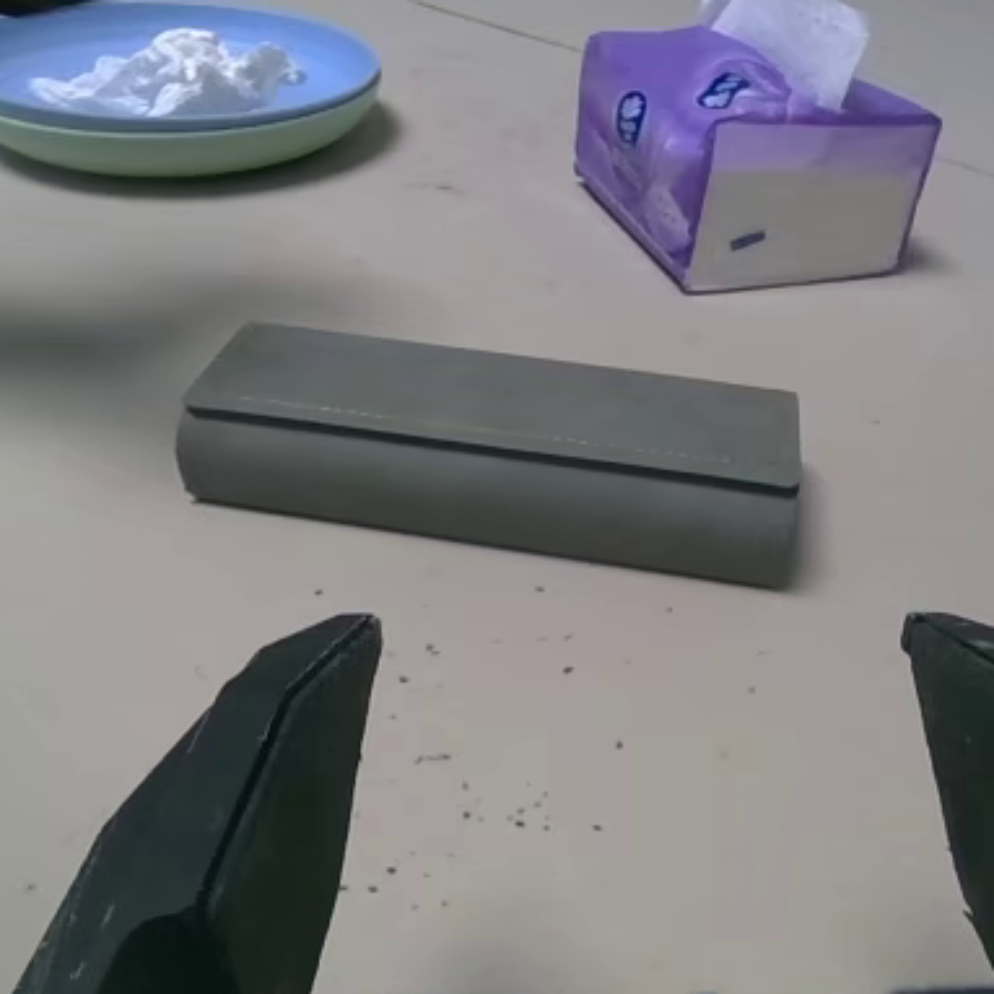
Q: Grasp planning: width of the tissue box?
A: 8.1 cm.
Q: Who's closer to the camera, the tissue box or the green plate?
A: The tissue box.
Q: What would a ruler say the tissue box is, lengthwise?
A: 14.4 cm.
